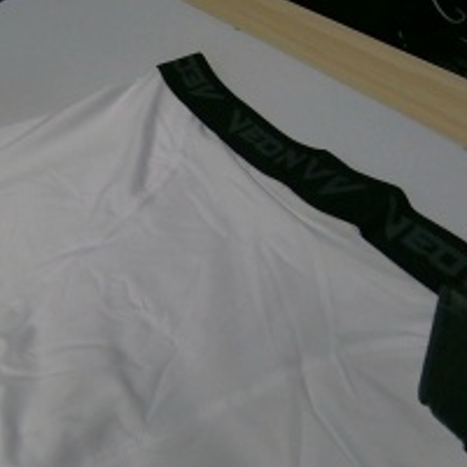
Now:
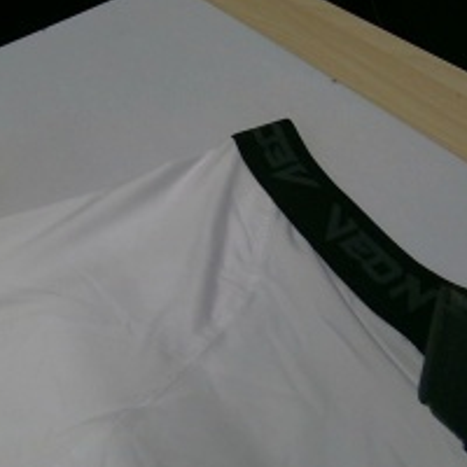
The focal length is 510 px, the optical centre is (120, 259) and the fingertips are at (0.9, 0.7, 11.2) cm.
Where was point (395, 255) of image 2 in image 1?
[280, 138]
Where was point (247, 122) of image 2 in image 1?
[168, 56]
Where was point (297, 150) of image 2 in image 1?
[207, 75]
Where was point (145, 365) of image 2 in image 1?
[95, 219]
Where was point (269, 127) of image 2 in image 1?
[186, 59]
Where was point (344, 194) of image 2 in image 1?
[243, 102]
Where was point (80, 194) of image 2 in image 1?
[37, 115]
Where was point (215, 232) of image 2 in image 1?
[145, 133]
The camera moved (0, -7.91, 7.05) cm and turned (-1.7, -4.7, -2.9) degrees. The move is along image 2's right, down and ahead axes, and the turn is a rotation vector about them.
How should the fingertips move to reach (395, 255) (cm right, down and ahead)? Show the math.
Match in image 1: (280, 138)
Lens distortion: small
With the camera's turn undone = (280, 138) rotated by (1.7, 4.7, 2.9) degrees = (335, 128)
Disparity in y = 128 - 255 = -127 px
Pixels from centre = 128 - 259 = -131 px
Depth = (focal length * move down - pixels from centre * move ahead) / disparity = (510 * (-7.91) - (-131) * 7.05) / (-127) = (-4034.1 - (-923.55)) / (-127) = -3110.55 / (-127) = 24.5 cm
Right of the camera = (x - centre x) * depth / focal length = (395 - 120) * 24.5 / 510 = 13.2 cm
Down from the camera = (y - centre y) * depth / focal length = (255 - 259) * 24.5 / 510 = -0.2 cm
Offset = (right, down, depth) - fingertips = (13.2, -0.2, 24.5) - (0.9, 0.7, 11.2) = (12.3, -0.9, 13.3) cm
Between the fingers? no
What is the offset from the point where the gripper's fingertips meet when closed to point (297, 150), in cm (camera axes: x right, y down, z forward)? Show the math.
Match in image 1: (207, 75)
Lens distortion: small
With the camera's turn undone = (207, 75) rotated by (1.7, 4.7, 2.9) degrees = (262, 60)
Disparity in y = 60 - 150 = -90 px
Pixels from centre = 60 - 259 = -199 px
Depth = (focal length * move down - pixels from centre * move ahead) / disparity = (510 * (-7.91) - (-199) * 7.05) / (-90) = (-4034.1 - (-1402.95)) / (-90) = -2631.15 / (-90) = 29.2 cm
Right of the camera = (x - centre x) * depth / focal length = (297 - 120) * 29.2 / 510 = 10.1 cm
Down from the camera = (y - centre y) * depth / focal length = (150 - 259) * 29.2 / 510 = -6.2 cm
Offset = (right, down, depth) - fingertips = (10.1, -6.2, 29.2) - (0.9, 0.7, 11.2) = (9.2, -6.9, 18.0) cm
Between the fingers? no
